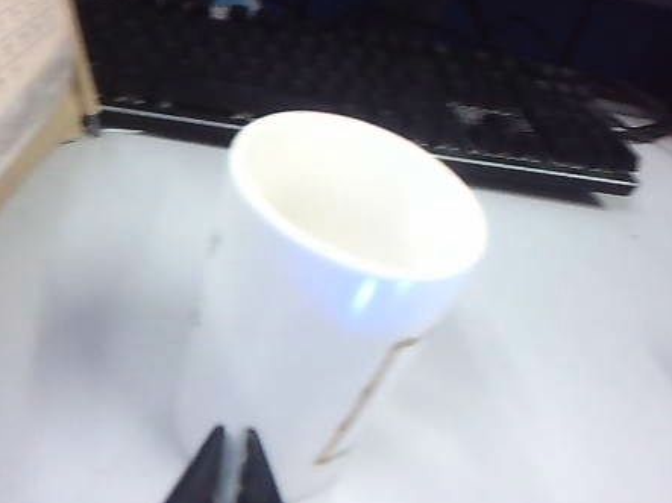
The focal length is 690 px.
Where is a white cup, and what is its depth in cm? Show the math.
Location: (351, 237)
Edges: (246, 427), (389, 132)
Size in pixels = sqrt((389 - 246)^2 + (427 - 132)^2) = 328 px
Physical size ≈ 11.1 cm
Depth = focal length * physical size / size in pixels = 690 * 11.1 / 328 = 23.4 cm
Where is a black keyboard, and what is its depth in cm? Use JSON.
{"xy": [188, 74], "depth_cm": 42.9}
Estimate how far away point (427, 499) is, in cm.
27.1
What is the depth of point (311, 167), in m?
0.238
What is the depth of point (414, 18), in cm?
59.9
